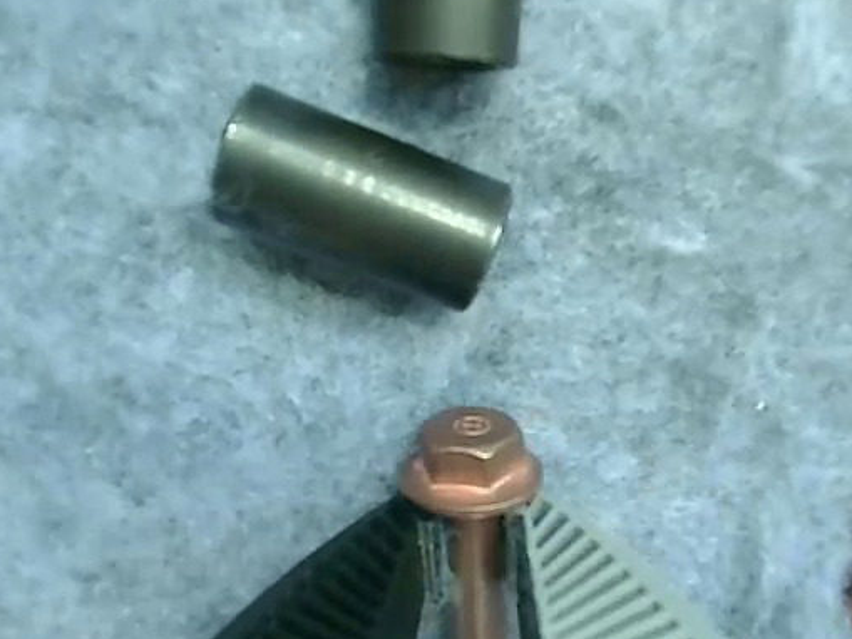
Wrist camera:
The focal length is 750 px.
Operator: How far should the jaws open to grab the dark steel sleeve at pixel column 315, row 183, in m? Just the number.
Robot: 0.016
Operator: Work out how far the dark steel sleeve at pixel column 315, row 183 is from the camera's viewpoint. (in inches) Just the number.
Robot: 3.5
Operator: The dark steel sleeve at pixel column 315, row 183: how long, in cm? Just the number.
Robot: 3.4
